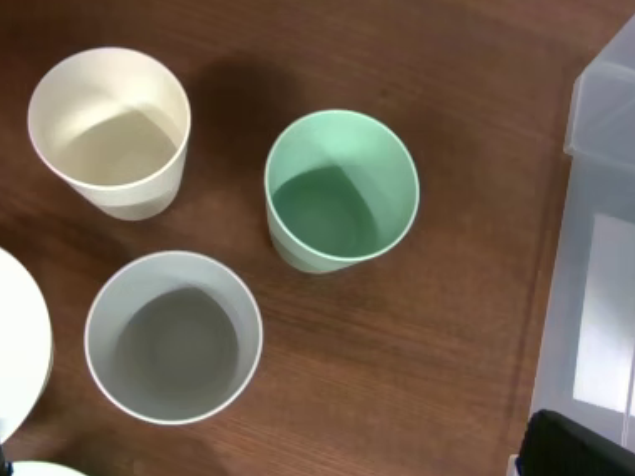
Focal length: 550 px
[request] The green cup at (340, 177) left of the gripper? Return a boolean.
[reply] false
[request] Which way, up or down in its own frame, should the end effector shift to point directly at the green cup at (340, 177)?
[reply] down
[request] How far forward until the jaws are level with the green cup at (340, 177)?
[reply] 9.8 in
